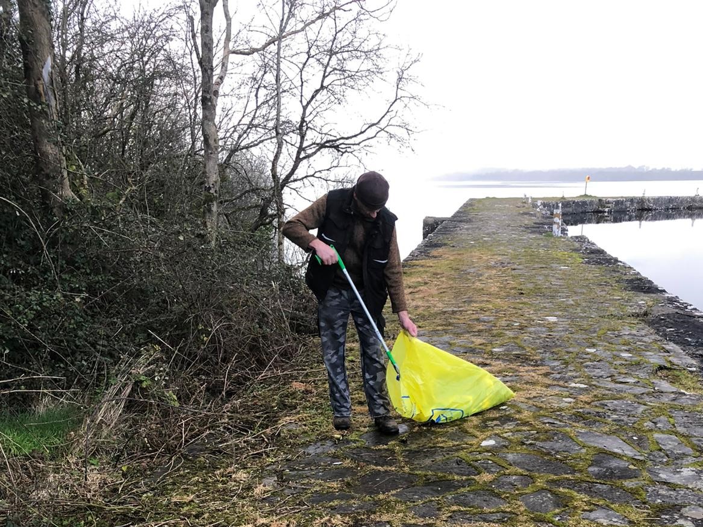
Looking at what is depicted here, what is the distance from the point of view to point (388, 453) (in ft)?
11.9

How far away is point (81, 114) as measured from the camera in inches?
306

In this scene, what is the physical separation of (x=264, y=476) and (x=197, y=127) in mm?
9092

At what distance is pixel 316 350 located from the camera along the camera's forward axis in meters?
6.32

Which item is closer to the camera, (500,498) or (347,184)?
(500,498)

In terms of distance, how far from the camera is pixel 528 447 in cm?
351

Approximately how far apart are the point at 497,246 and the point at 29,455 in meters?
11.4

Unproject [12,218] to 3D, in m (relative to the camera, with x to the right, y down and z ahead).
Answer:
(-3.58, -0.48, 5.75)

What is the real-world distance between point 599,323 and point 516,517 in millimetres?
4250

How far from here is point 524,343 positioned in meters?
5.80

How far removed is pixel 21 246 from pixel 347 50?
8.04 metres

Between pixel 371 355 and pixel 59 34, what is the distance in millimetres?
7323

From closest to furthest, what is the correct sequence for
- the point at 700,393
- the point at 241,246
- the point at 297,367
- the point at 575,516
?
the point at 575,516 < the point at 700,393 < the point at 297,367 < the point at 241,246

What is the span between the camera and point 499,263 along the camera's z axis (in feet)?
35.9

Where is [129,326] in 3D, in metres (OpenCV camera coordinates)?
(-2.40, 0.68, 5.89)

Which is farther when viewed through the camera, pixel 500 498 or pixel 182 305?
pixel 182 305

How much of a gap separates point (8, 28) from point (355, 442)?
592 centimetres

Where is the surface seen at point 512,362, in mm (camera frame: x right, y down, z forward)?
(1545, 951, 5215)

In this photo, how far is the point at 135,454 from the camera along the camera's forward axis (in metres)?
3.92

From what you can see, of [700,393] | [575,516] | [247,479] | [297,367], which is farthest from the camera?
[297,367]

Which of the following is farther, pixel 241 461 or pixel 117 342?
pixel 117 342

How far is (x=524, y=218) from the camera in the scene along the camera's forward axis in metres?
20.2

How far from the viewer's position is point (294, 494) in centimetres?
322
